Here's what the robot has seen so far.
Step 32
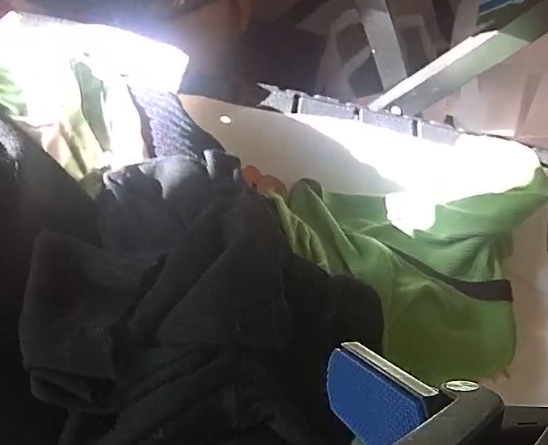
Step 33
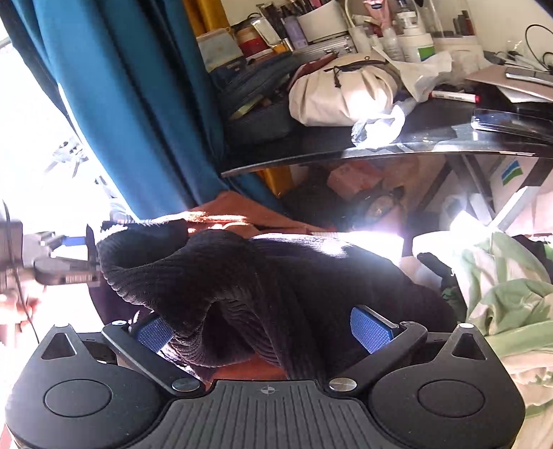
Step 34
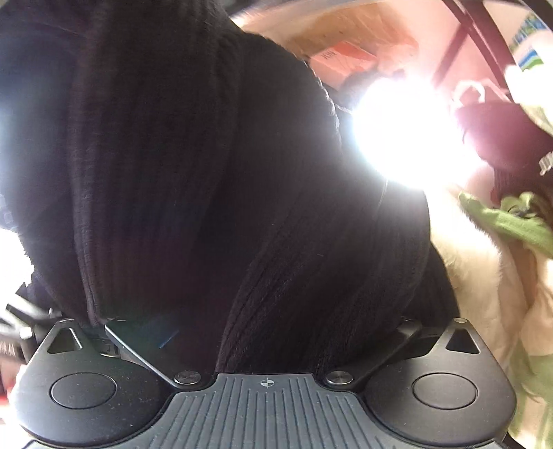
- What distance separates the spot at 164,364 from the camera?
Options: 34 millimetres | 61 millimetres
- 61 millimetres
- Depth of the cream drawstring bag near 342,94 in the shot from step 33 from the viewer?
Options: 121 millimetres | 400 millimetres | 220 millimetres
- 400 millimetres
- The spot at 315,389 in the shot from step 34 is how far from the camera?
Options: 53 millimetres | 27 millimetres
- 53 millimetres
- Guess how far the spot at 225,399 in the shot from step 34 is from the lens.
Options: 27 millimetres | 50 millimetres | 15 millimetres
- 50 millimetres
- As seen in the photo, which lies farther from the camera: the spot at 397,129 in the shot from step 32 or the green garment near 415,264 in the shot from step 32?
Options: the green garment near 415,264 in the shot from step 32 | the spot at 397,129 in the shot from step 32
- the spot at 397,129 in the shot from step 32
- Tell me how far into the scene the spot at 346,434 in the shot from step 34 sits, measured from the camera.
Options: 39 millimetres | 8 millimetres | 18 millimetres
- 39 millimetres
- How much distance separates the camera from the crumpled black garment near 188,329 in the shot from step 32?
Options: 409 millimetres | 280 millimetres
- 280 millimetres
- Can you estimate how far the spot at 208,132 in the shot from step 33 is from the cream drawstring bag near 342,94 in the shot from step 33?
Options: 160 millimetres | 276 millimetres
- 276 millimetres
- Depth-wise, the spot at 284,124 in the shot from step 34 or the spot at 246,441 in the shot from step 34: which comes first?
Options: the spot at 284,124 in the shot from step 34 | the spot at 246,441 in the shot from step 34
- the spot at 246,441 in the shot from step 34
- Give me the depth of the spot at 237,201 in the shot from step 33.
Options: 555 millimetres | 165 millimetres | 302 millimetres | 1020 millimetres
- 555 millimetres
